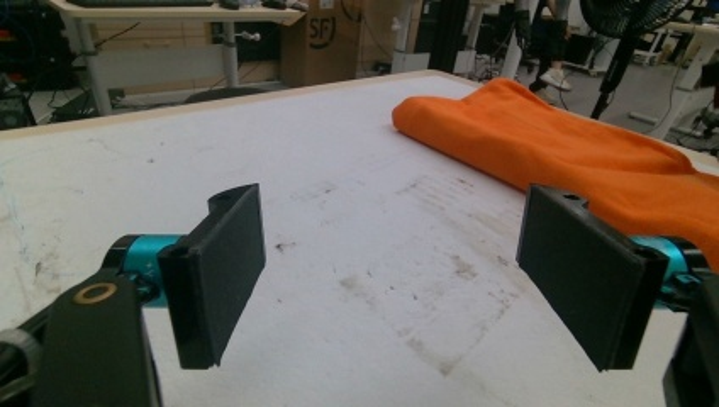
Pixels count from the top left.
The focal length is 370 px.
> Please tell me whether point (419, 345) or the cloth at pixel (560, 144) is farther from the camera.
cloth at pixel (560, 144)
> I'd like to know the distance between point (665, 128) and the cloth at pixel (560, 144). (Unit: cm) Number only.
271.7
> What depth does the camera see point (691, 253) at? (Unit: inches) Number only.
3.0
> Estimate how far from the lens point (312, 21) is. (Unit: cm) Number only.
244.7
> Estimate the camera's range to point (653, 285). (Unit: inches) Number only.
2.6
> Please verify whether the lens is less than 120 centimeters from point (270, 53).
no
